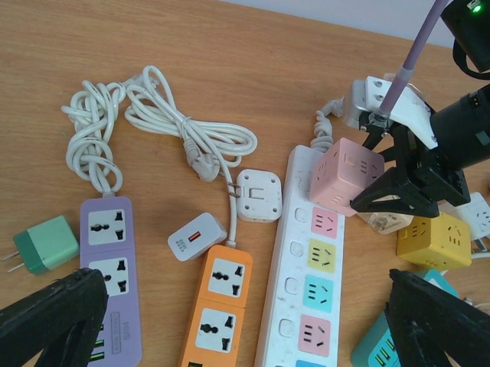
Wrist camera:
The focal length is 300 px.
Query: How far apart sideways are the gripper tips and the white square adapter at pixel <203, 232>, and in what direction in centimeters?
Result: Left 4.1 cm
Query: What forward advance puts the fingertips level with the green charger at pixel <48, 245> in centimeters?
Result: 14.9 cm
Query: need to line the fingers up with the green charger at pixel <48, 245>, which way, left or right?
Result: Left
Query: Along the approach vector, what's the offset from the TCP to the white square adapter at pixel <203, 232> in centimeters?
Result: 16.7 cm
